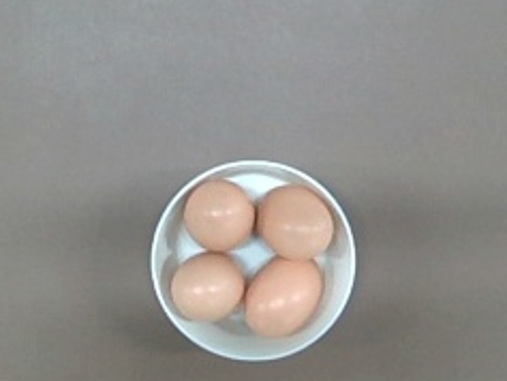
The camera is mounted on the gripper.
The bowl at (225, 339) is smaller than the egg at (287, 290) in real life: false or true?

false

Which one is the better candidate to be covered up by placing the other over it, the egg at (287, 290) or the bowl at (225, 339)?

the egg

